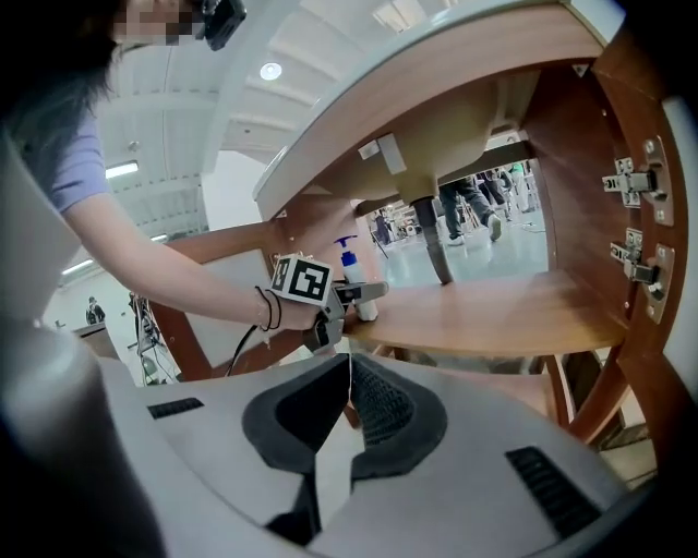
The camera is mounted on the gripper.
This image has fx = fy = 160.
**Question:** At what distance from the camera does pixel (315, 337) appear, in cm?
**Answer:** roughly 26.9cm

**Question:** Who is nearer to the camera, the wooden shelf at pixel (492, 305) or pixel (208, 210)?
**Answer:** the wooden shelf at pixel (492, 305)

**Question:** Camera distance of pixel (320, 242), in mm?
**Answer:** roughly 450mm

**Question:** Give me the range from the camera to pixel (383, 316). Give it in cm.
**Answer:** roughly 34.2cm

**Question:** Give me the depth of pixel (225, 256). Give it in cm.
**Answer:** roughly 26.0cm

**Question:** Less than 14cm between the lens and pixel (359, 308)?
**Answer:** no

